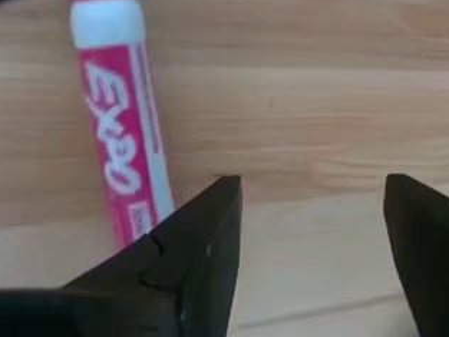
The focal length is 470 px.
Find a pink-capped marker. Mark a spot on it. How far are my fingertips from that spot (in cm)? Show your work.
Where the fingertips would meet: at (318, 198), depth ≈ 11.0 cm
Pink-capped marker: at (108, 22), depth ≈ 11.2 cm
Ahead = object depth − fingertip depth = 11.2 − 11.0 = 0.2 cm
Right of the fingertips ≈ -5.1 cm
Down from the fingertips ≈ -4.2 cm
Straight-line distance = √(ahead² + right² + down²) = √(0.2² + (-5.1)² + (-4.2)²) = 6.6 cm
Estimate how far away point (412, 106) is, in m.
0.167
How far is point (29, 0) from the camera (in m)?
0.115
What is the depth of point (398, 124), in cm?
16.6
